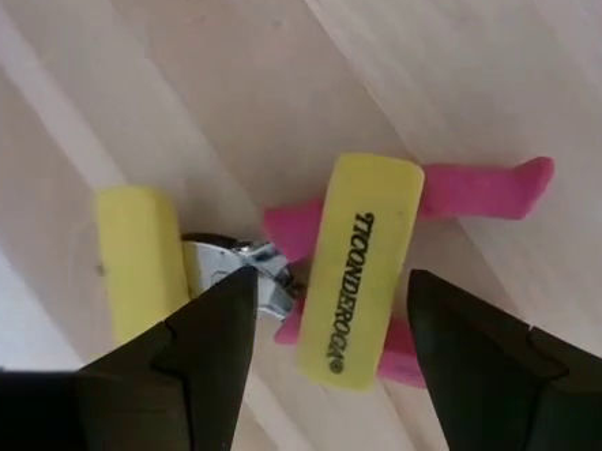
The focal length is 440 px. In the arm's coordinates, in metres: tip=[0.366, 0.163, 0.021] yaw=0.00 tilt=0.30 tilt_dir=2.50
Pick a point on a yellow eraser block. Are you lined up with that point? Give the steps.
Yellow eraser block: at (357, 267)
Spot straight below the gripper: (332, 283)
Offset right in the image ~ 0.007 m
Offset up in the image ~ 0.004 m
Image right, in the arm's axes = (cos(yaw), sin(yaw)) = (cos(0.00), sin(0.00)) = (1.000, 0.000)
Image up, in the arm's axes = (-sin(yaw), cos(yaw)) = (0.000, 1.000)
Move = offset right * image right + offset up * image up = 0.007 * (1.000, 0.000) + 0.004 * (0.000, 1.000) = (0.007, 0.004) m
New position = tip + move = (0.366, 0.163) + (0.007, 0.004) = (0.373, 0.167) m
Distance to move = sqrt(0.007**2 + 0.004**2) = 0.008 m
Lined up (within 0.02 m)? 0.008 < 0.02, so yes
